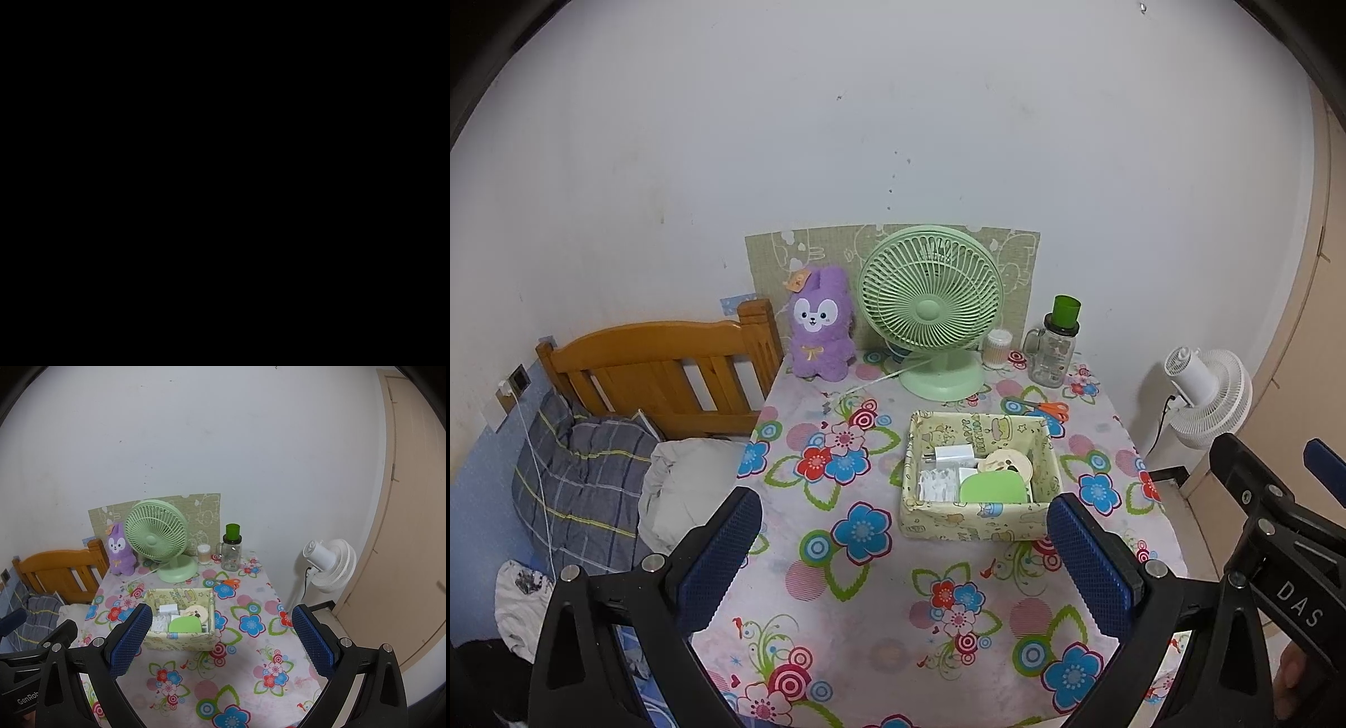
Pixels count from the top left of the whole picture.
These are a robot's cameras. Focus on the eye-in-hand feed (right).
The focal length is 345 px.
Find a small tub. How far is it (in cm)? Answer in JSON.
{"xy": [998, 348], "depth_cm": 69.2}
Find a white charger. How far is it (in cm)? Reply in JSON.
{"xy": [954, 455], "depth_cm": 48.1}
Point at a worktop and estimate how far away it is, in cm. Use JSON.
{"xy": [843, 617], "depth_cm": 35.3}
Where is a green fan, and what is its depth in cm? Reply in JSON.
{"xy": [931, 308], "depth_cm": 47.8}
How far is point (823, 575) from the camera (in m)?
0.396
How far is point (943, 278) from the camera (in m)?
0.443
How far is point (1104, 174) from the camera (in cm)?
50.4
